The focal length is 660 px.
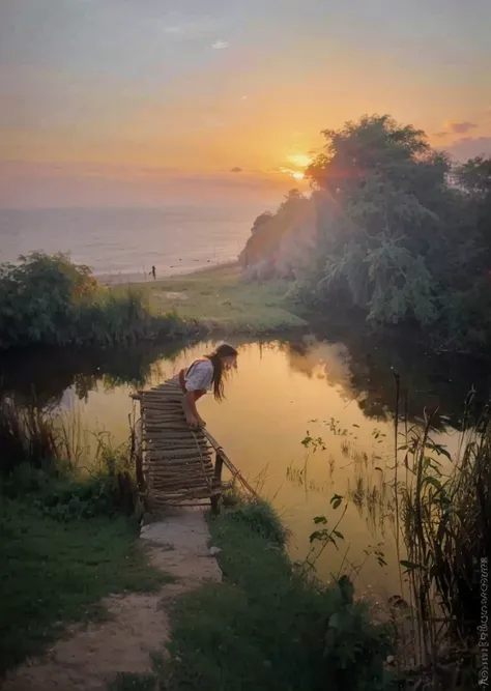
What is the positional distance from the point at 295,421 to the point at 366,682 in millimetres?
3196

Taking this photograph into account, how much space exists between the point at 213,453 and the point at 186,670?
6.20 feet

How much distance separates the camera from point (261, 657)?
197 cm

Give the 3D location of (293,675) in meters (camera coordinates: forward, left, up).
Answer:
(1.98, -0.15, -1.00)

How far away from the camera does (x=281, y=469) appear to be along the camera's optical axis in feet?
13.5

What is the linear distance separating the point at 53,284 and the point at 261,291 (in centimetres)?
344

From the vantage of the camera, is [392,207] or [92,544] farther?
[392,207]

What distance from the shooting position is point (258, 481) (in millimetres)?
3896

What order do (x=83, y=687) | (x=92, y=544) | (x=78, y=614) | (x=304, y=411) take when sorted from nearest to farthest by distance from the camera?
(x=83, y=687) < (x=78, y=614) < (x=92, y=544) < (x=304, y=411)

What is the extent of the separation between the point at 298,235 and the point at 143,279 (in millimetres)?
2773

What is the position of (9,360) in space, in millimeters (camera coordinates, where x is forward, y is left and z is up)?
(7336, 2638, -162)

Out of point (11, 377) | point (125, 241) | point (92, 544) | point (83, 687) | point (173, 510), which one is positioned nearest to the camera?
point (83, 687)

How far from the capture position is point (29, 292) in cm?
759

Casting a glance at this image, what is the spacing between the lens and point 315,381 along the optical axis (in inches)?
257

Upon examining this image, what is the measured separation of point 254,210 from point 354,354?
4361 millimetres

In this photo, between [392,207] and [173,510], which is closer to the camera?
[173,510]

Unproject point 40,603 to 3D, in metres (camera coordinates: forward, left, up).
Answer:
(2.00, 0.63, -0.79)

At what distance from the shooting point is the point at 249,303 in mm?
9500

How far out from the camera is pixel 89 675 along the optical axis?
172cm

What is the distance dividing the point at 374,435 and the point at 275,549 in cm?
221

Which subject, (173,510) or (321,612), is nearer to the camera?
(321,612)

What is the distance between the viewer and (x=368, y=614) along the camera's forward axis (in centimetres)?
242

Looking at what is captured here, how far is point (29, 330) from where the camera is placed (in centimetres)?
760
